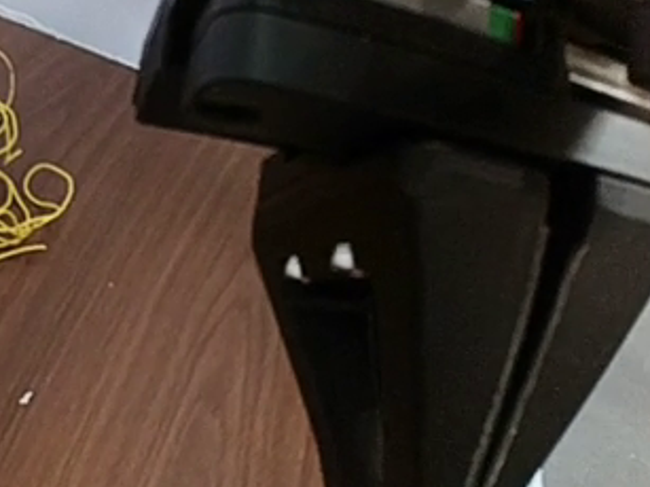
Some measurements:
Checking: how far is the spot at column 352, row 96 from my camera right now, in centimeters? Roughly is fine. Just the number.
8
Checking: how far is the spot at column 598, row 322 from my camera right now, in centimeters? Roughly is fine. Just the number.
9
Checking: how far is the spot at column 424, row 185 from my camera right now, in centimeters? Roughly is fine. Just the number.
8
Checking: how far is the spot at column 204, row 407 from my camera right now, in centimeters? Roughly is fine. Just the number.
38
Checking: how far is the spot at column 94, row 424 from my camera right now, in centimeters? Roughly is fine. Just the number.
34
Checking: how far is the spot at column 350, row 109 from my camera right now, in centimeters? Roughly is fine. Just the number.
8
